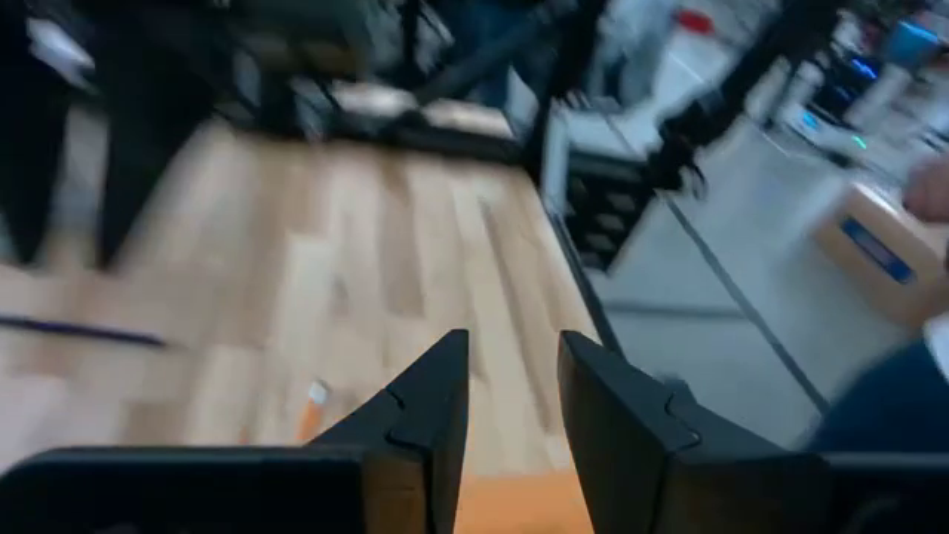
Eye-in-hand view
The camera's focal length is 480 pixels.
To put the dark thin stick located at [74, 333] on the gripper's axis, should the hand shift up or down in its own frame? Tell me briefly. Move down.
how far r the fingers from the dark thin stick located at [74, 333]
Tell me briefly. About 39.7 cm from the dark thin stick located at [74, 333].
